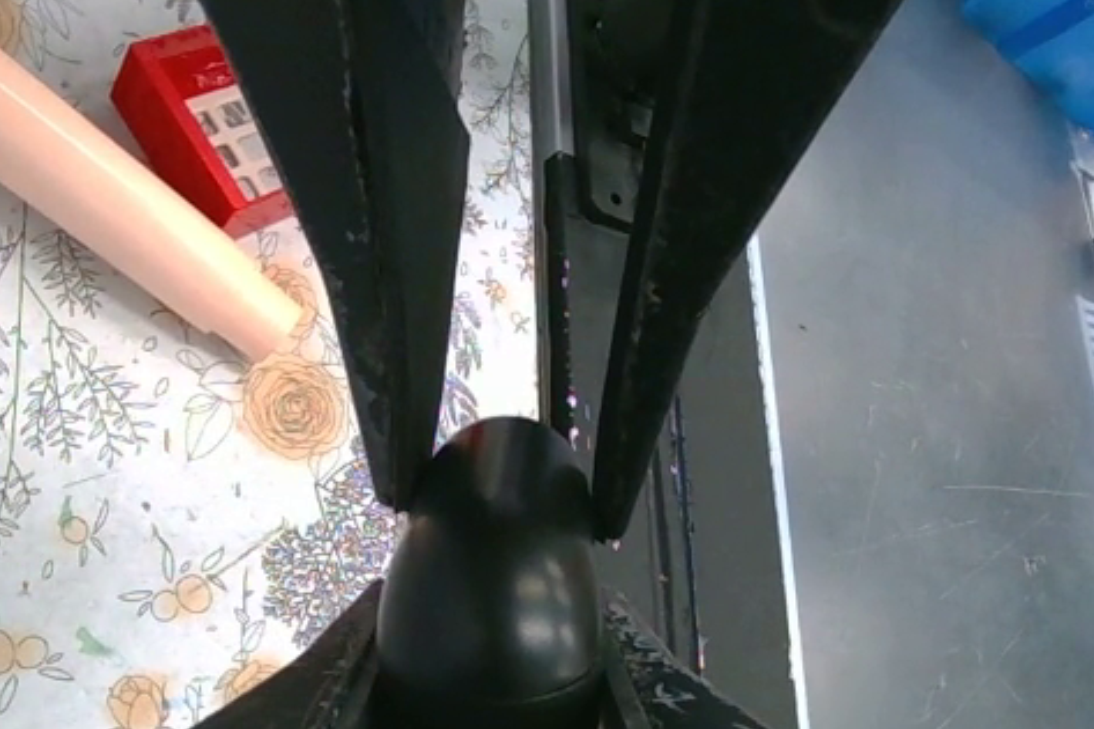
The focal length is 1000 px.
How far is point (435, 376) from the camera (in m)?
0.133
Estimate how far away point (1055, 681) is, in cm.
58.1
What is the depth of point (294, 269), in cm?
37.7
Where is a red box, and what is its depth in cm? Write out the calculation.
Position in the image: (179, 100)
Edges: (151, 40), (243, 234)
Size in the image = √((243 − 151)² + (234 − 40)²) = 215 px
Actual size ≈ 7.2 cm
Distance = focal length × actual size ÷ size in the image = 1000 × 7.2 ÷ 215 = 33.5 cm
